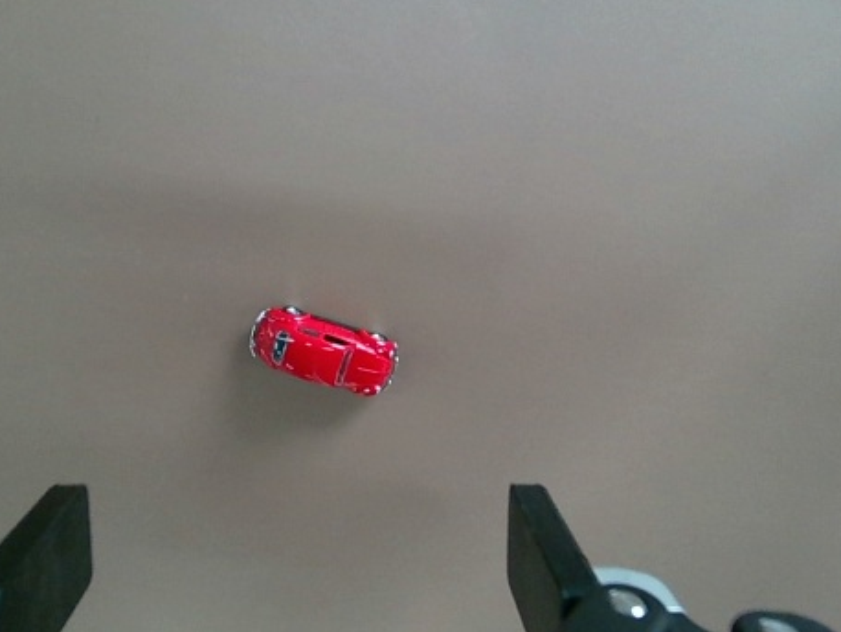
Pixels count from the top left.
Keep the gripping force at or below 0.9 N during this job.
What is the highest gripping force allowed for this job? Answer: 0.9 N
How much approach distance remains between the fingertips and the toy @ x=325, y=351? Answer: ~35 centimeters
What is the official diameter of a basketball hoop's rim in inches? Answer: 18 inches
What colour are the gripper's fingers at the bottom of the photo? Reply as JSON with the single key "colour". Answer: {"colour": "black"}
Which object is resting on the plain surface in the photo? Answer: A small red toy car is on the plain surface.
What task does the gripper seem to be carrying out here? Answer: It seems to be moving in to pick up a small toy car.
